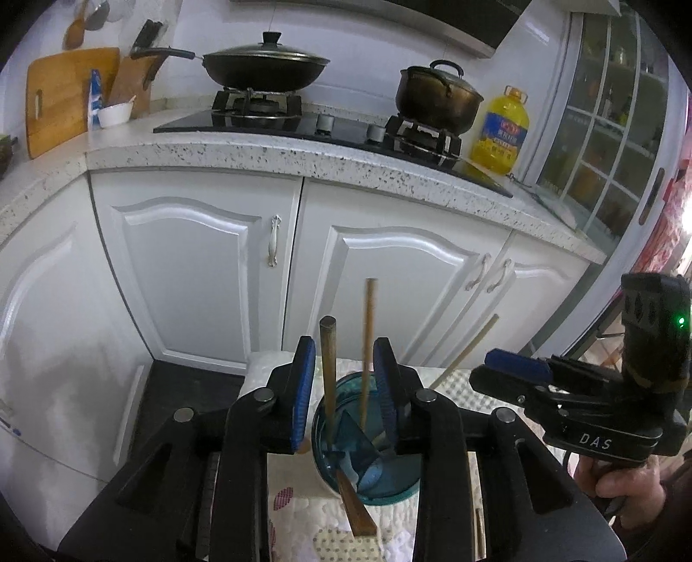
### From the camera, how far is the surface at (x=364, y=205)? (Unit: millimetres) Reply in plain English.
As far as I can tell, the surface at (x=364, y=205) is 432mm from the camera.

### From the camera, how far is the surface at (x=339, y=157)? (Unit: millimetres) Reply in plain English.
As far as I can tell, the surface at (x=339, y=157) is 351mm from the camera.

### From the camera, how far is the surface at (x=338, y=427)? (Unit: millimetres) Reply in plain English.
As far as I can tell, the surface at (x=338, y=427) is 228mm from the camera.

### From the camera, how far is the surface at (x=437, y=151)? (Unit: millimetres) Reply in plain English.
As far as I can tell, the surface at (x=437, y=151) is 572mm from the camera.

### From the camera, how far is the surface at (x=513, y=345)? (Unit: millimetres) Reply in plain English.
As far as I can tell, the surface at (x=513, y=345) is 822mm from the camera.

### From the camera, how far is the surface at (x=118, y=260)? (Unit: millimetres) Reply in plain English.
As far as I can tell, the surface at (x=118, y=260) is 449mm from the camera.

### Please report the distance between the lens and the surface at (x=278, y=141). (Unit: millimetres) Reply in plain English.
The camera is separated from the surface at (x=278, y=141) by 360mm.

